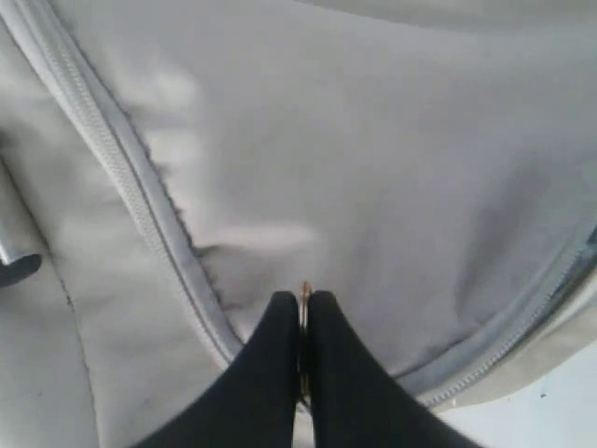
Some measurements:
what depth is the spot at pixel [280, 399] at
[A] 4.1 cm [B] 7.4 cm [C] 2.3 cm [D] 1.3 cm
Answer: [B]
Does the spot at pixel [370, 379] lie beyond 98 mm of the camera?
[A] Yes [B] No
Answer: [B]
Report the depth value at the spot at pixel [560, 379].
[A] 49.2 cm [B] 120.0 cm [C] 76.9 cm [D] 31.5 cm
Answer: [D]
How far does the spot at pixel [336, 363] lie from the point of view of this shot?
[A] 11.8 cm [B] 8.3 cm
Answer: [B]
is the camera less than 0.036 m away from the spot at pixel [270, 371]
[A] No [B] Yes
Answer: [A]
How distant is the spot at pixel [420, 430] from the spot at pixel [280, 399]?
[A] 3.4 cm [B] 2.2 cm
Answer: [B]
